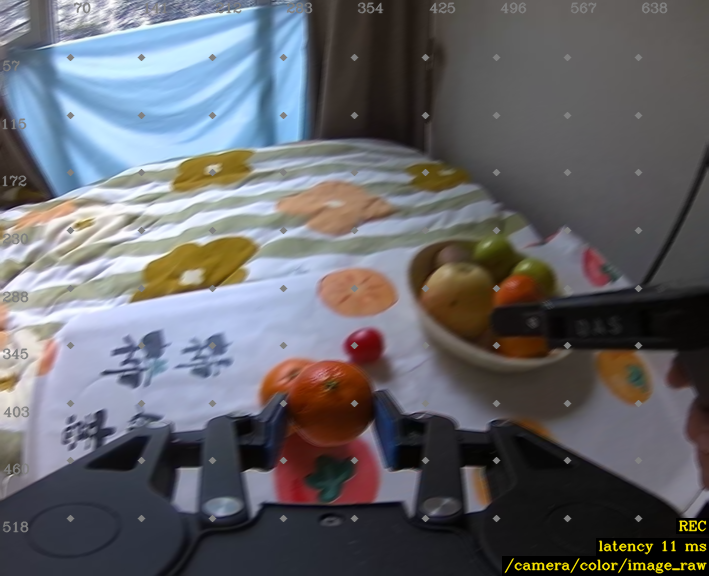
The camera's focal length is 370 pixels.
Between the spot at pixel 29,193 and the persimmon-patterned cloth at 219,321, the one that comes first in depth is the persimmon-patterned cloth at 219,321.
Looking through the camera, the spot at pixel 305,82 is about 1388 mm away.
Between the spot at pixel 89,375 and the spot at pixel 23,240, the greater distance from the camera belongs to the spot at pixel 23,240.
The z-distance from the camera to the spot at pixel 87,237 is 804 mm.
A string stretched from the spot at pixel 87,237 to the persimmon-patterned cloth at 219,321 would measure 758 mm.
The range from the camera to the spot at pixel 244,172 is 1087 mm.
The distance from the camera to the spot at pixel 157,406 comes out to 270 mm.
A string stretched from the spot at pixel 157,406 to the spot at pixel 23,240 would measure 961 mm.
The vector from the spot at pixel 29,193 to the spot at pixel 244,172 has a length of 1025 mm.
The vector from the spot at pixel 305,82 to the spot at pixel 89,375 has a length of 1463 mm.
